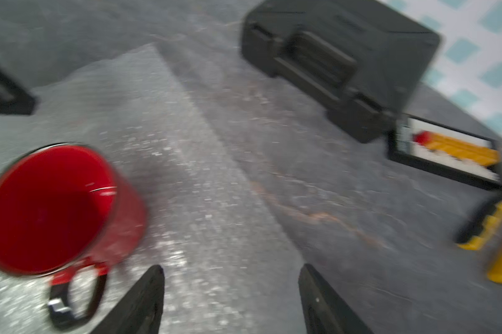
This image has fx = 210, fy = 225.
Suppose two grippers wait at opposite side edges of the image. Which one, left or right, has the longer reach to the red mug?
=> right
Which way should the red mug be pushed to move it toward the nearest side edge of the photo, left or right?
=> left
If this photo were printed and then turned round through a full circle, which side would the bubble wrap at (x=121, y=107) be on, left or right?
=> left
